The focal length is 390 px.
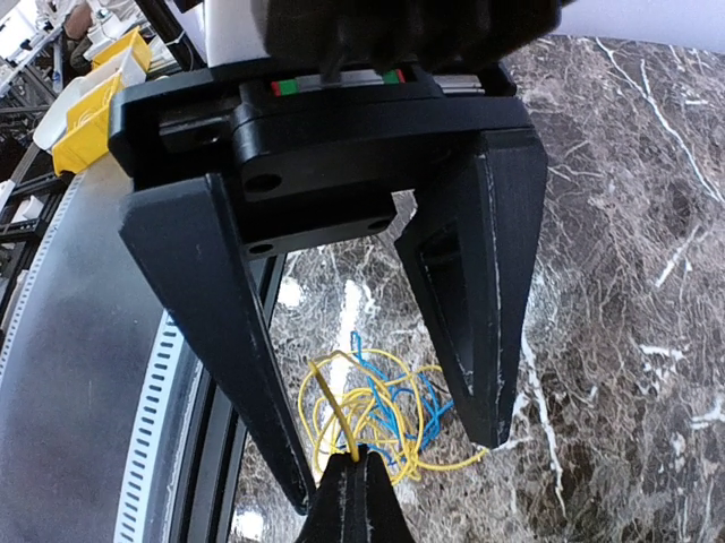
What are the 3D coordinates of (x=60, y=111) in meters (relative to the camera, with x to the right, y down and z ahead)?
(-0.967, -0.534, 0.961)

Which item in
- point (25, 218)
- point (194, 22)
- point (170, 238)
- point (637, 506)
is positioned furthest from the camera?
point (25, 218)

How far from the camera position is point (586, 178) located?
301 millimetres

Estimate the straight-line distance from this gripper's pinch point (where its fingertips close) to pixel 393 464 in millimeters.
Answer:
175

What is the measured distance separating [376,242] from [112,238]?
0.354 meters

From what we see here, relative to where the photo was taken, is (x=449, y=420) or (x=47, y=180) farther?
(x=47, y=180)

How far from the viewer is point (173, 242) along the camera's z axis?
2.56 inches

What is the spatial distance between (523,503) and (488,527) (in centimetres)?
2.8

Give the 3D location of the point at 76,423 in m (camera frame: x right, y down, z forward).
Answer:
(-0.303, 0.167, 0.331)

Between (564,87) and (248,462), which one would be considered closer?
(248,462)

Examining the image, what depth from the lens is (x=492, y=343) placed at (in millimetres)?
85

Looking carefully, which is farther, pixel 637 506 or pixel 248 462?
pixel 248 462

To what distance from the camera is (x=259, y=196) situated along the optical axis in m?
0.087

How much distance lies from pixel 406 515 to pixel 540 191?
234 millimetres

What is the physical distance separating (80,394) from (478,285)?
442mm

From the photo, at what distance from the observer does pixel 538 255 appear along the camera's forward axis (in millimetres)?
284

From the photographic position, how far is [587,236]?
27.8 cm

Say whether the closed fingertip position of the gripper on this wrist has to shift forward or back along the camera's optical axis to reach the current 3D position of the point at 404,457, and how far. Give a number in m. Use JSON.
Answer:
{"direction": "forward", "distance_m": 0.152}

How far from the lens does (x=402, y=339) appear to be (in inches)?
11.26

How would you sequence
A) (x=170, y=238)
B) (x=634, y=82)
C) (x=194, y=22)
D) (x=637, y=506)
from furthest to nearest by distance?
(x=194, y=22)
(x=634, y=82)
(x=637, y=506)
(x=170, y=238)

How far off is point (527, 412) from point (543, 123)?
0.277m

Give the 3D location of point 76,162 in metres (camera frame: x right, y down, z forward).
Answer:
(-0.482, -0.193, 0.544)

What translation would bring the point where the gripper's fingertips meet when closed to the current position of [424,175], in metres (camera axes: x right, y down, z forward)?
(0.019, -0.078, 0.008)

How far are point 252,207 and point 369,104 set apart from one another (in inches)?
1.98

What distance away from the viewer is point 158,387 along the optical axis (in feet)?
1.060

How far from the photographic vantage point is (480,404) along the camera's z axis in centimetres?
9.1

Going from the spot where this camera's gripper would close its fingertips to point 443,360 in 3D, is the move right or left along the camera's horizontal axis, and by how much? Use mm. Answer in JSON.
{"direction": "right", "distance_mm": 27}
